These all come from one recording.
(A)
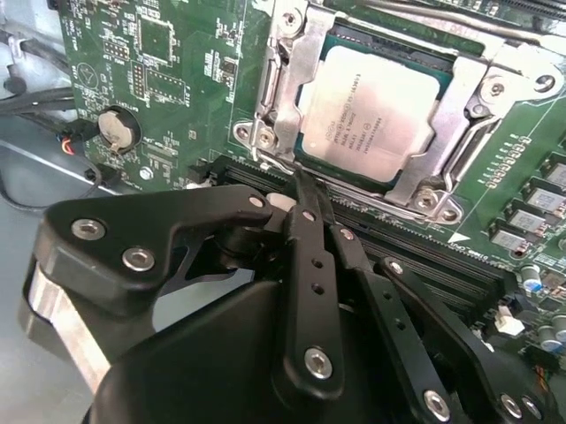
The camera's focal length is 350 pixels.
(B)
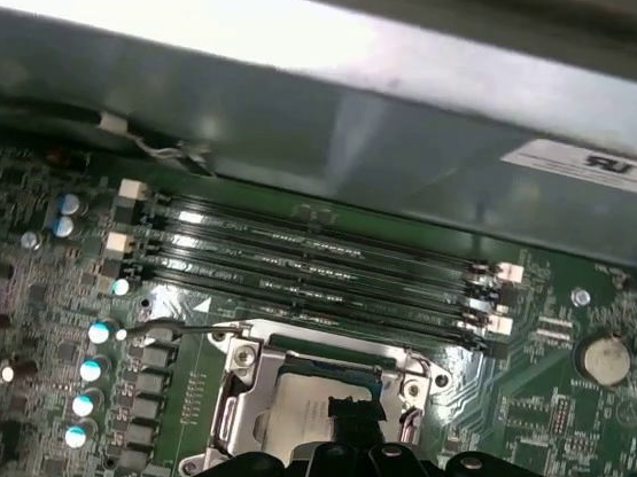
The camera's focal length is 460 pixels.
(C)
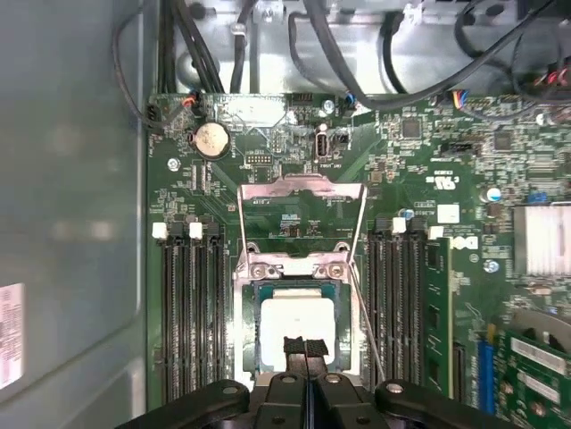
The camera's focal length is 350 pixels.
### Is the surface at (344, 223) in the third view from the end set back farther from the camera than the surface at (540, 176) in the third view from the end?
yes

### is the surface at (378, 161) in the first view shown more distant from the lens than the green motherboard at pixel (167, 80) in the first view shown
no

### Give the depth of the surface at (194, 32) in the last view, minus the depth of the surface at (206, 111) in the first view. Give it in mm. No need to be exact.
66 mm

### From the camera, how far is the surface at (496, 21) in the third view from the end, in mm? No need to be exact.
around 103 mm

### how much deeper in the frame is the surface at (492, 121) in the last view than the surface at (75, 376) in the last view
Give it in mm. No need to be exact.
around 78 mm

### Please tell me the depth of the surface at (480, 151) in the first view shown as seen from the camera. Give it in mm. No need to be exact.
around 127 mm

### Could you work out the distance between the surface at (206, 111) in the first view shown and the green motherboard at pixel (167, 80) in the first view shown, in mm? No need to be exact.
around 22 mm

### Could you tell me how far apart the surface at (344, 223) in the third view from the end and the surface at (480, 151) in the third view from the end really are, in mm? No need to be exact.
around 63 mm

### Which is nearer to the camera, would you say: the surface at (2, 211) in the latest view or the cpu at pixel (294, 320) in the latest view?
the surface at (2, 211) in the latest view

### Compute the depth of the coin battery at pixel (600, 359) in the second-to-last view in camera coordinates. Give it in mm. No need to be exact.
around 186 mm

